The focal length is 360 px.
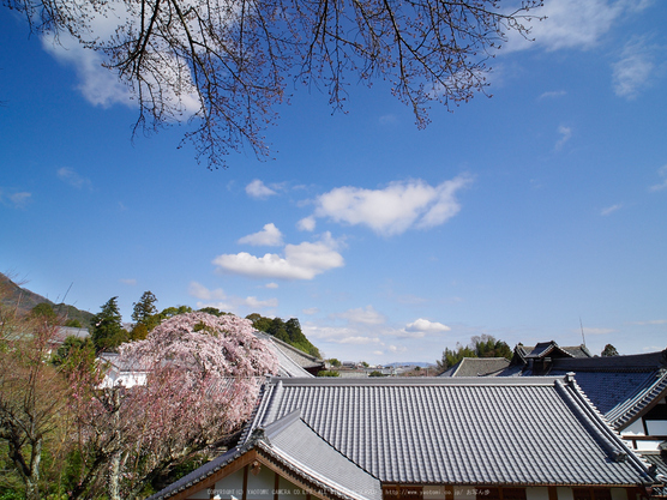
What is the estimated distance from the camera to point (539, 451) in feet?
27.0

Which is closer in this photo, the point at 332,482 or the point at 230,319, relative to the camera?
the point at 332,482

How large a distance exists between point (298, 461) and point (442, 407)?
205 inches

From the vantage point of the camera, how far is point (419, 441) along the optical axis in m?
8.77

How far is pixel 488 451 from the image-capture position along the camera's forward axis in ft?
27.3

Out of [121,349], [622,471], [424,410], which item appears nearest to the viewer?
[622,471]

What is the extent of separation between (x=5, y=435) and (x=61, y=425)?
22.2 feet

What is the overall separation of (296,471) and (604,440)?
25.0 ft

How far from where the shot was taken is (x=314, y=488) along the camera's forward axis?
6.16m

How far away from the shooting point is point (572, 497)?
769 centimetres

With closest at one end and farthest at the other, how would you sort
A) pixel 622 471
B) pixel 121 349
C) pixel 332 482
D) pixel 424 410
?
1. pixel 332 482
2. pixel 622 471
3. pixel 424 410
4. pixel 121 349

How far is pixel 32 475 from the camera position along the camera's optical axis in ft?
19.7

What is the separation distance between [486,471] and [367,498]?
3108 mm

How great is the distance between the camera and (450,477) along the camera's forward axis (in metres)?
7.62

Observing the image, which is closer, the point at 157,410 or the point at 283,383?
the point at 157,410

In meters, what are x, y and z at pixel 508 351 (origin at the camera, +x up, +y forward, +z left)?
(-13.31, 45.40, -22.68)

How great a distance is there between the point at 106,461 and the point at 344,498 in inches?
165

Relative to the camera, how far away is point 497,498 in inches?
305

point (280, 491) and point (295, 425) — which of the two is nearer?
point (280, 491)

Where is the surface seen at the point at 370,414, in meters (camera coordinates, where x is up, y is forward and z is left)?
(-4.57, 9.85, -1.03)

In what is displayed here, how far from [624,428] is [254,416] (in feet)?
36.4

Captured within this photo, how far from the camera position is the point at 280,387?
1105 cm

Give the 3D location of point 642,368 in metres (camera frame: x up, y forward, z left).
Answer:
(-4.20, 12.12, -10.87)
